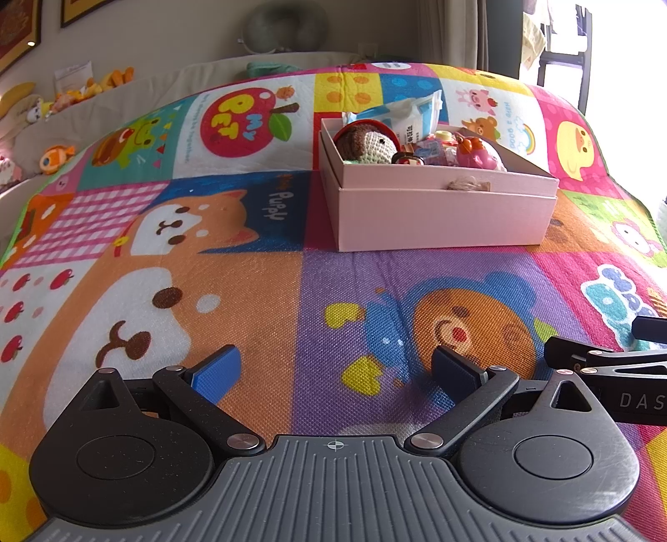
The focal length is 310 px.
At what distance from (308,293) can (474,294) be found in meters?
0.11

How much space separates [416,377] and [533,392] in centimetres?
7.4

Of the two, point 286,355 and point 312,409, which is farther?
point 286,355

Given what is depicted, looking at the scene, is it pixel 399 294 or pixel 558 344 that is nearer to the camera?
pixel 558 344

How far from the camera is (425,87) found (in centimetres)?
40.8

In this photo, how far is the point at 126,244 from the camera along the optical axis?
0.25 meters

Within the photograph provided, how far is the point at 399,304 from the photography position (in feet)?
0.63

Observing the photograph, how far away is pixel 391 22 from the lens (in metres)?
0.93

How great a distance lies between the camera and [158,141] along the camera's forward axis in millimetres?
388

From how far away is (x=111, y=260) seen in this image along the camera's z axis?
0.754ft

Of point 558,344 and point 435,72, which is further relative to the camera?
point 435,72

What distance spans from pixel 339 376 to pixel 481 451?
100 millimetres

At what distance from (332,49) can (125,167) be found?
0.98 metres

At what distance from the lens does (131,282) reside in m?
0.20

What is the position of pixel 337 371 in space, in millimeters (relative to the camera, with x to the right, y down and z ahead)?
(1, 48, 152)

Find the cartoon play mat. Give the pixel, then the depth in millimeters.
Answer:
(267, 292), 200 millimeters

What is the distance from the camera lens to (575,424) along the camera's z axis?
0.05 metres

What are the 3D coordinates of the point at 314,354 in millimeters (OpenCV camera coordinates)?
(-11, 41, 160)
